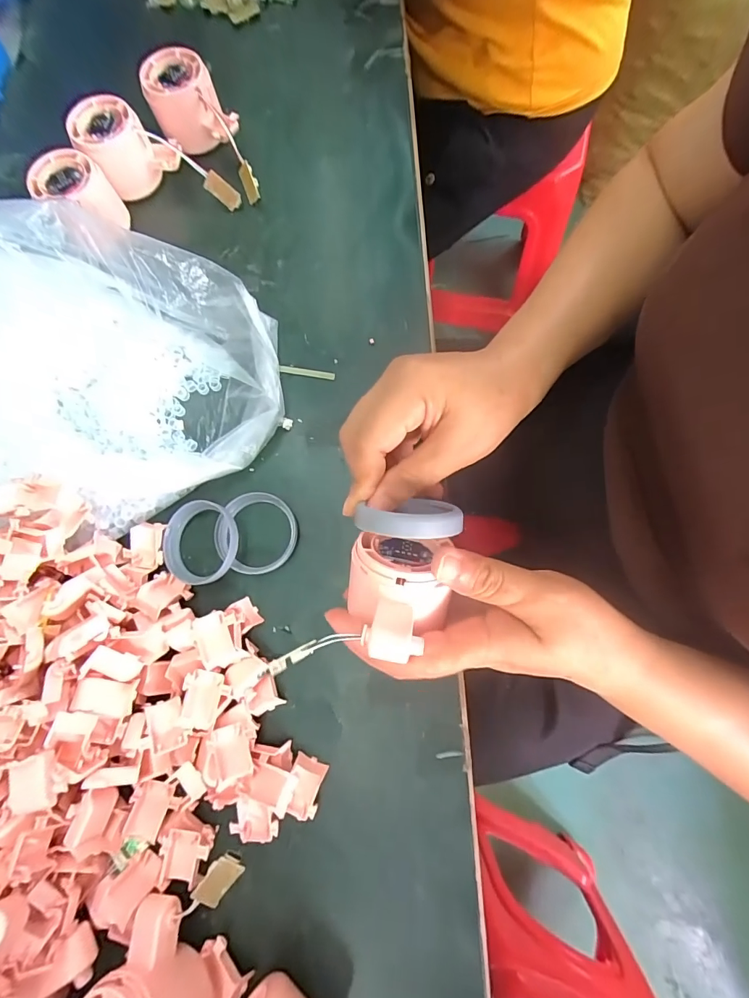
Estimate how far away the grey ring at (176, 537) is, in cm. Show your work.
Endpoints: (199, 500), (199, 586)
Physical span ≈ 6.1 cm
Apparent span = 586 - 500 = 86 px
Focal length ≈ 430 px
Distance from the camera = focal length · physical span / apparent span = 430 · 6.1 / 86 = 30.5 cm
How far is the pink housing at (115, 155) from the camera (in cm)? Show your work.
Endpoints: (78, 101), (159, 187)
Physical span ≈ 10.4 cm
Apparent span = √((159 - 78)² + (187 - 101)²) = 118 px
Distance from the camera = focal length · physical span / apparent span = 430 · 10.4 / 118 = 37.9 cm
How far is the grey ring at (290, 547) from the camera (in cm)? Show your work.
Endpoints: (213, 534), (299, 533)
Physical span ≈ 6.2 cm
Apparent span = √((299 - 213)² + (534 - 533)²) = 86 px
Distance from the camera = focal length · physical span / apparent span = 430 · 6.2 / 86 = 31.0 cm
